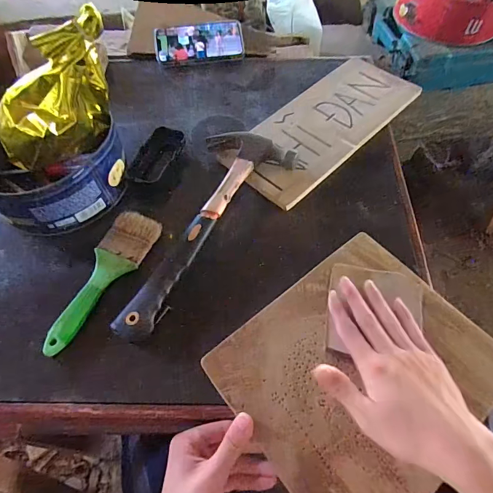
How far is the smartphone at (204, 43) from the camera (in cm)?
69.7
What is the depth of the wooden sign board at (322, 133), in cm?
59.2
